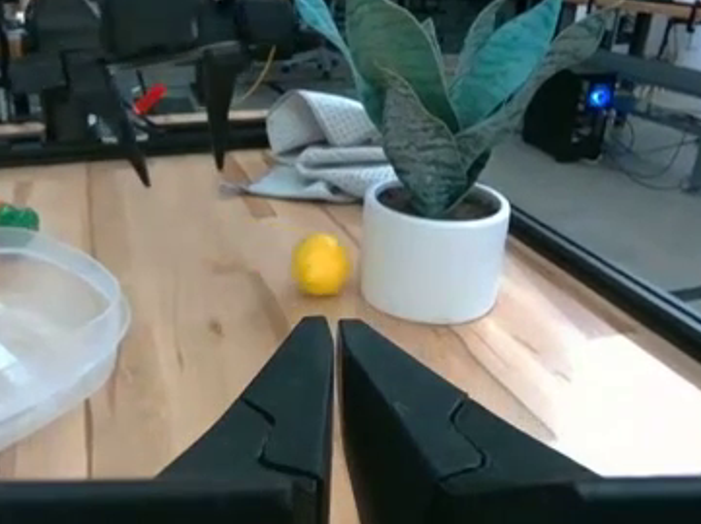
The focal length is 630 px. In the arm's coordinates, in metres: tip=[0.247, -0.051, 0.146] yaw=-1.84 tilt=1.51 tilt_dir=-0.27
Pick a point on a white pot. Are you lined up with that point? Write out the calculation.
White pot: at (432, 259)
Where the gripper would land if lowered straight down: below the image
Offset right in the image ≈ 0.083 m
Offset up in the image ≈ 0.275 m
Image right, in the arm's axes = (cos(yaw), sin(yaw)) = (cos(-1.84), sin(-1.84)) = (-0.266, -0.964)
Image up, in the arm's axes = (-sin(yaw), cos(yaw)) = (0.964, -0.266)
Move = offset right * image right + offset up * image up = 0.083 * (-0.266, -0.964) + 0.275 * (0.964, -0.266) = (0.243, -0.153) m
Target = tip + move = (0.247, -0.051) + (0.243, -0.153) = (0.490, -0.204) m
Length of the move = sqrt(0.243^2 + (-0.153)^2) = 0.287 m
Lined up (within 0.02 m)? 0.287 >= 0.02, so no
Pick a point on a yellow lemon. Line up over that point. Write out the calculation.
Yellow lemon: at (319, 264)
Where the gripper would land if lowered straight down: below the image
Offset right in the image ≈ 0.011 m
Offset up in the image ≈ 0.302 m
Image right, in the arm's axes = (cos(yaw), sin(yaw)) = (cos(-1.84), sin(-1.84)) = (-0.266, -0.964)
Image up, in the arm's axes = (-sin(yaw), cos(yaw)) = (0.964, -0.266)
Move = offset right * image right + offset up * image up = 0.011 * (-0.266, -0.964) + 0.302 * (0.964, -0.266) = (0.288, -0.091) m
Target = tip + move = (0.247, -0.051) + (0.288, -0.091) = (0.535, -0.142) m
Length of the move = sqrt(0.288^2 + (-0.091)^2) = 0.302 m
Lined up before moving (within 0.02 m)? 0.302 >= 0.02, so no
